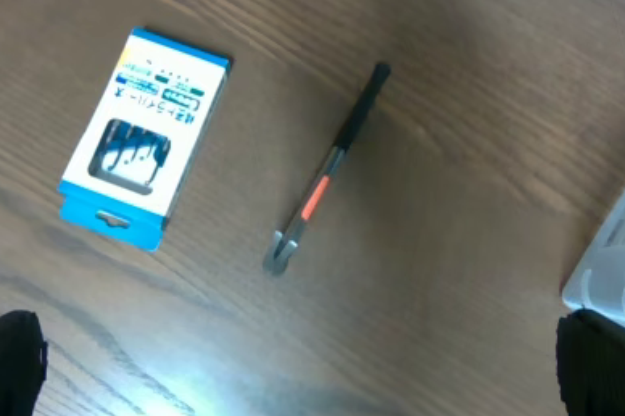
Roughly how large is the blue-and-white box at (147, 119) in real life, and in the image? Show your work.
Real span ≈ 14.9 cm
Edge pixels: (101, 232), (178, 44)
Span in pixels = √((178 − 101)² + (232 − 44)²) = 203 px
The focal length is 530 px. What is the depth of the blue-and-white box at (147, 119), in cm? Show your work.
Depth = focal length × real span ÷ span in pixels = 530 × 14.9 ÷ 203 = 38.9 cm
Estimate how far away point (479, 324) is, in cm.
38.5
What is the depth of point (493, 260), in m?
0.396
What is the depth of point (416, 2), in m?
0.441
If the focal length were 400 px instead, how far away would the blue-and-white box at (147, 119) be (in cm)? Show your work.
Depth = focal length × real span ÷ span in pixels = 400 × 14.9 ÷ 203 = 29.4 cm
